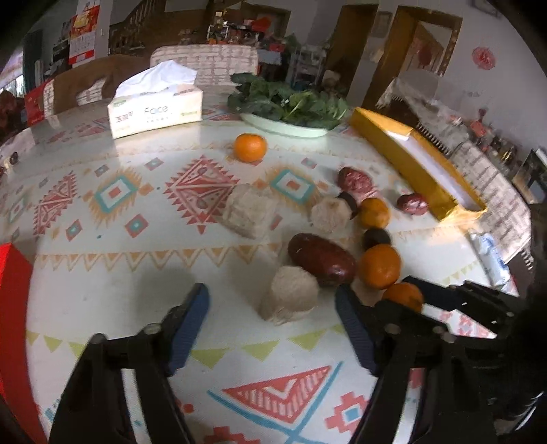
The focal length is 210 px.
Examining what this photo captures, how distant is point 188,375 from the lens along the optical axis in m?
0.090

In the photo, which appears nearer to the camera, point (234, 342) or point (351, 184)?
point (234, 342)

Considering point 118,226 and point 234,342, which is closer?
point 234,342

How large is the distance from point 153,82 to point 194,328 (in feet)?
1.038

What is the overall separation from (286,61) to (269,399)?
4066 millimetres

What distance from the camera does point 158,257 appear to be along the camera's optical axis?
132mm

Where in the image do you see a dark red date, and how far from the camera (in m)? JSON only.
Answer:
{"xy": [321, 260], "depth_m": 0.128}

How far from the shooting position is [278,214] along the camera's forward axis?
180 mm

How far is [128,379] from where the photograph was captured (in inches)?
2.98

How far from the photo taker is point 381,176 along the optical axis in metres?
0.274

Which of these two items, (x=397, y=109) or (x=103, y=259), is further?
(x=397, y=109)

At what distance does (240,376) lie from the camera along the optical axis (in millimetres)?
96

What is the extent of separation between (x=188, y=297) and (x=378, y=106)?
1948 millimetres

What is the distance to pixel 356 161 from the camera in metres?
0.284

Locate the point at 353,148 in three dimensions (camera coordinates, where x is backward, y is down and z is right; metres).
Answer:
(-0.317, -0.139, 0.137)

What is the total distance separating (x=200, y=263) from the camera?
0.137 metres

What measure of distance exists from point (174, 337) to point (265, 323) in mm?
64

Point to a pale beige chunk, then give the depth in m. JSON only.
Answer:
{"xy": [291, 294], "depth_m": 0.103}

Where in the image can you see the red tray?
(14, 307)

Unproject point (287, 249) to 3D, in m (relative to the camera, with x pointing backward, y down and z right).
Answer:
(-0.159, 0.014, 0.011)
